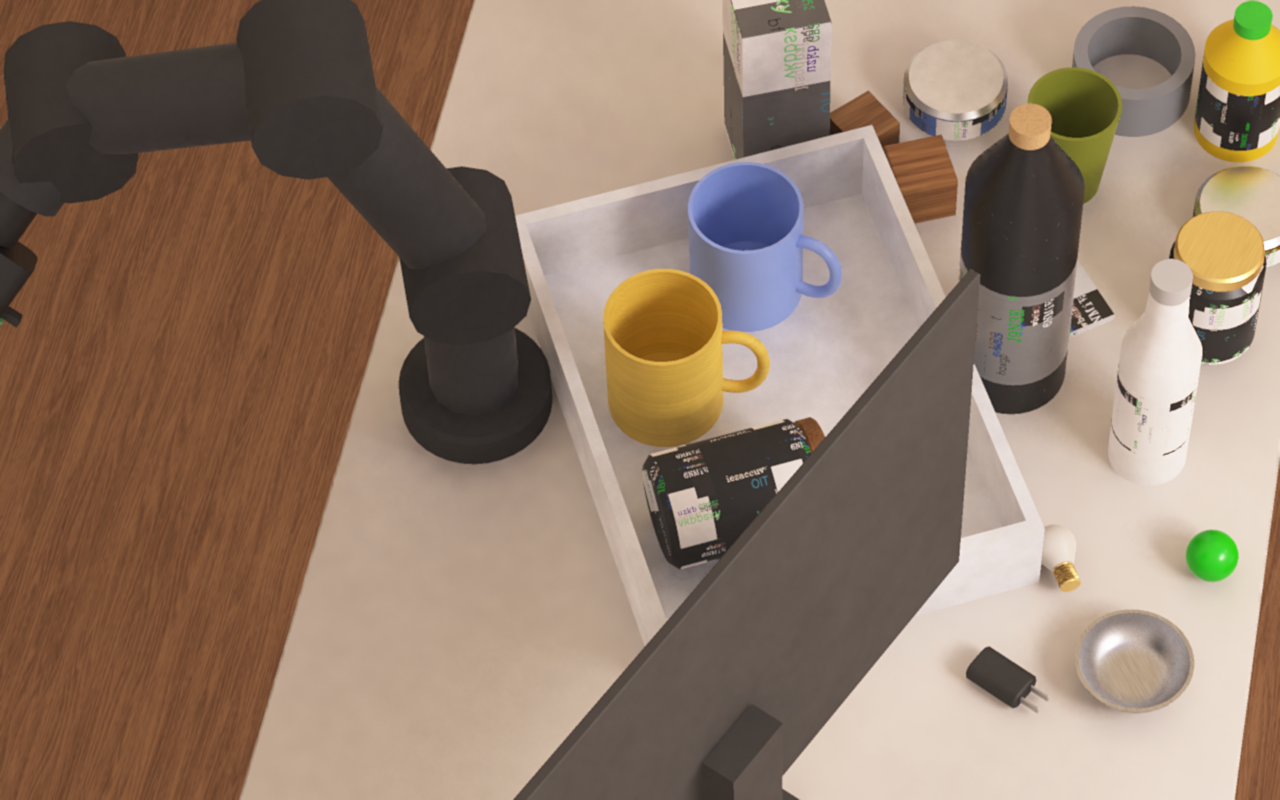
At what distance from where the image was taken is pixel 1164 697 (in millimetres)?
2896

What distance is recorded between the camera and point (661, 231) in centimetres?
313.8

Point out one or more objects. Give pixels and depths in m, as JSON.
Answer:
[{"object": "jar", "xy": [1222, 281], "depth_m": 2.984}]

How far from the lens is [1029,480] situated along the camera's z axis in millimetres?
3019

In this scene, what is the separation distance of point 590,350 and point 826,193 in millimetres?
237

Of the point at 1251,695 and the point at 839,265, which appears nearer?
the point at 839,265

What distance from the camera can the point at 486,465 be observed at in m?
3.041

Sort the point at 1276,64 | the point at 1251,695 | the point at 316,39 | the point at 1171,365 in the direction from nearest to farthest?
the point at 316,39 < the point at 1171,365 < the point at 1276,64 < the point at 1251,695

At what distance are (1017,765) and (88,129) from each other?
81.8 cm

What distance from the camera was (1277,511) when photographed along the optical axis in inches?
159.85

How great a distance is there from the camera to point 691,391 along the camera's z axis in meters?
2.989

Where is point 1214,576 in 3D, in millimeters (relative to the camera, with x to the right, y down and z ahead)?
(430, 132, 2939)

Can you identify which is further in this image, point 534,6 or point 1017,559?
point 534,6

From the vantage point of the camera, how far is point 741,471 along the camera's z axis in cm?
292.1

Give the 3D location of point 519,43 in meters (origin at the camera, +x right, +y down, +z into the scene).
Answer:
(-0.101, -0.298, 3.280)

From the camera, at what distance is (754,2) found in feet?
9.992

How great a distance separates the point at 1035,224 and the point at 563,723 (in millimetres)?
506

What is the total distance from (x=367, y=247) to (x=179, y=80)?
1531 millimetres
